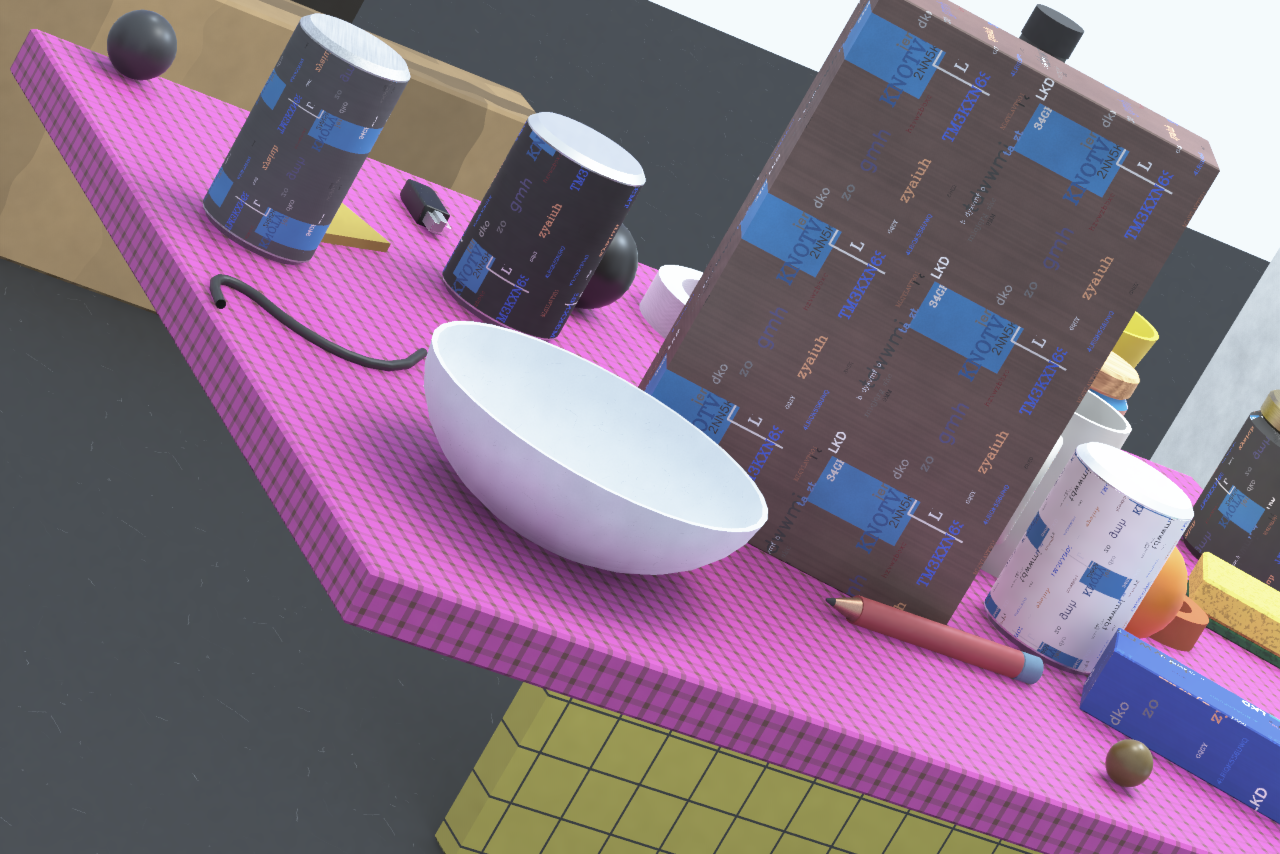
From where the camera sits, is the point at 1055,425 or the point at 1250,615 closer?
the point at 1055,425

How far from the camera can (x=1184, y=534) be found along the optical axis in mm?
3165

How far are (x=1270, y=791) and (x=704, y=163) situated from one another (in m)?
4.58

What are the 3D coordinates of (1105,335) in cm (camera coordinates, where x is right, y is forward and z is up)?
(24.4, 267.4, 4.8)

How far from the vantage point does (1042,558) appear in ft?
9.14

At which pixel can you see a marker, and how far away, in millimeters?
(939, 638), 2699 millimeters

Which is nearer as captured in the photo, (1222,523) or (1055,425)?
(1055,425)

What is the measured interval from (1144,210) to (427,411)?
0.39 meters

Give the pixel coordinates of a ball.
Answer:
[1129, 763]

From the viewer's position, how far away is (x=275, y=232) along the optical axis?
2.71 meters

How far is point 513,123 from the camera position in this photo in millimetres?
5467

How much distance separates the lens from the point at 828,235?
2658mm

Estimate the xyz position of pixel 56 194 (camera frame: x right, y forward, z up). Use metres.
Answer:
(-0.607, 5.313, 0.242)

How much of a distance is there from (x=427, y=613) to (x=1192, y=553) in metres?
0.88

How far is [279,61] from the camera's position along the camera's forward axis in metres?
2.71

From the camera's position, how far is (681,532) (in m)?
2.49

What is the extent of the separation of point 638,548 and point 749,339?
22.1 centimetres

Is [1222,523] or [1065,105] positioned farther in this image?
[1222,523]

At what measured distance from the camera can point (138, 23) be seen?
2875mm
